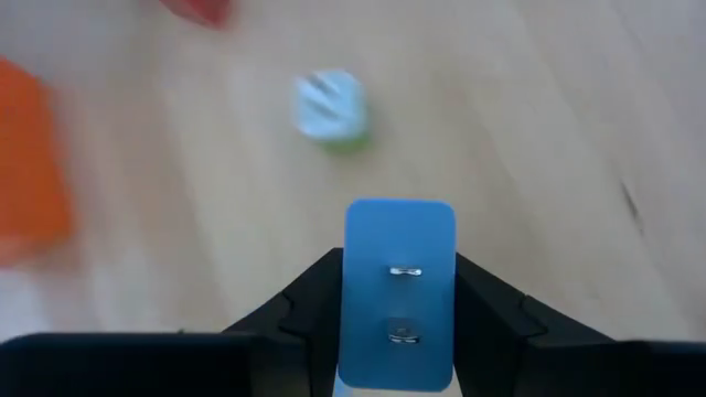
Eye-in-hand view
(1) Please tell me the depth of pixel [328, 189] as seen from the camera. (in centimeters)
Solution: 23.1 centimeters.
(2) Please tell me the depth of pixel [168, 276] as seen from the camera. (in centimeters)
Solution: 24.5 centimeters.
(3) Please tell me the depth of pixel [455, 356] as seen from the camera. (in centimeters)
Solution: 8.7 centimeters.
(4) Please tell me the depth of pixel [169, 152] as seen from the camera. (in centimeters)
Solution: 25.8 centimeters.
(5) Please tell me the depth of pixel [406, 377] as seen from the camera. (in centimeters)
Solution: 8.6 centimeters.
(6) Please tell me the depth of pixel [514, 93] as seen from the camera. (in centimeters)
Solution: 21.5 centimeters.
